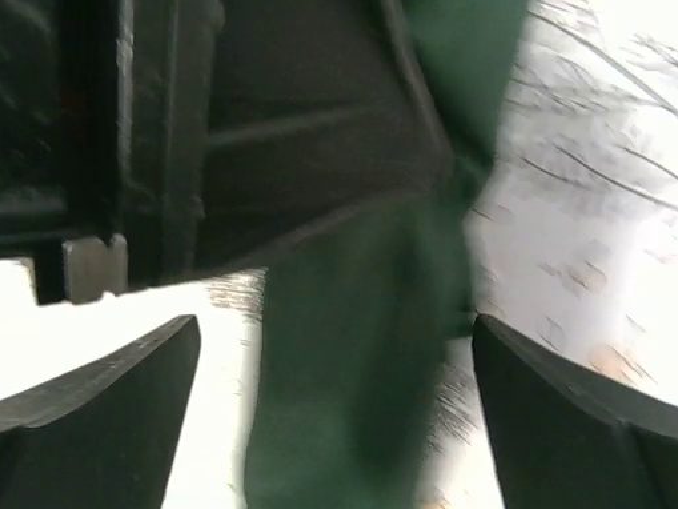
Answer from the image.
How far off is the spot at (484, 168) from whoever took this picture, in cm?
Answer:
The spot at (484, 168) sits about 14.5 centimeters away.
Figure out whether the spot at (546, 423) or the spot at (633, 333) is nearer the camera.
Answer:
The spot at (546, 423) is nearer the lens.
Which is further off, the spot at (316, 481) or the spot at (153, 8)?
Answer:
Farther: the spot at (316, 481)
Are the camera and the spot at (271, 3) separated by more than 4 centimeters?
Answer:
Yes
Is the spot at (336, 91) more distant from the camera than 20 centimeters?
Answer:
No
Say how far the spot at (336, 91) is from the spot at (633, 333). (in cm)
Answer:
Straight line: 11.0 centimeters.
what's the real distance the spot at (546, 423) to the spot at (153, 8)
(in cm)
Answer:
Approximately 9.2 centimeters.
